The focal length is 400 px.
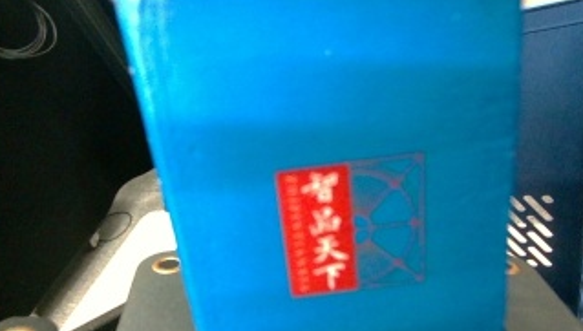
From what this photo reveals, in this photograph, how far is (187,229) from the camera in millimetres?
52

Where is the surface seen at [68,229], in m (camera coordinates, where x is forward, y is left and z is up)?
(1.509, 0.874, -0.251)

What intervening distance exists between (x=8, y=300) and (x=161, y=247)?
1113 millimetres

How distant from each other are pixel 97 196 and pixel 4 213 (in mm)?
360

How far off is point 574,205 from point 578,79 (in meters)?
0.097

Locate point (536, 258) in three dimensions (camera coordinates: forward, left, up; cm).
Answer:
(32.1, -19.4, -7.4)

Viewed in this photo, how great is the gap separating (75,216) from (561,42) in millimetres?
1681

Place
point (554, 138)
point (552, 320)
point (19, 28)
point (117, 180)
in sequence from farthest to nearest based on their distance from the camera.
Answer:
point (117, 180) → point (19, 28) → point (554, 138) → point (552, 320)

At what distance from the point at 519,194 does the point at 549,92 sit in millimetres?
85

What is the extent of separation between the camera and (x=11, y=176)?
4.296 ft

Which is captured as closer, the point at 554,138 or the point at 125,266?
the point at 554,138

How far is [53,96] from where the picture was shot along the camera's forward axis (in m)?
1.409

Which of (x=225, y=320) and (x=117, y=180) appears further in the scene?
(x=117, y=180)

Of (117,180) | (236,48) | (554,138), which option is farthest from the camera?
(117,180)

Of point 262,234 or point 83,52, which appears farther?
point 83,52

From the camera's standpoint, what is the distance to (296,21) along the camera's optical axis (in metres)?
0.045

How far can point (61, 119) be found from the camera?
1439 millimetres

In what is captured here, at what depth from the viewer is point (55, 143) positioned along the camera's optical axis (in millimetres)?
1432

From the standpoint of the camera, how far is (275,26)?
0.045 metres

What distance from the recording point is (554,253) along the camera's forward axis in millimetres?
308

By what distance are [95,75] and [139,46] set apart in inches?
66.84

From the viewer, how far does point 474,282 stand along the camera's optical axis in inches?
2.27

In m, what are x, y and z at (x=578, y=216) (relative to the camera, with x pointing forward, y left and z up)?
(0.274, -0.193, -0.035)
